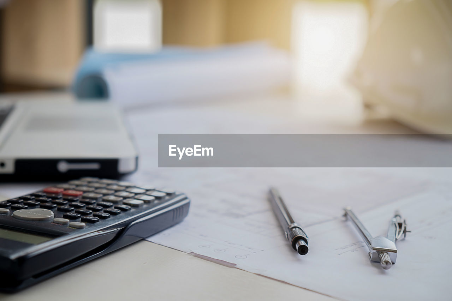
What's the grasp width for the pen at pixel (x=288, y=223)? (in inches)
About 0.5 inches
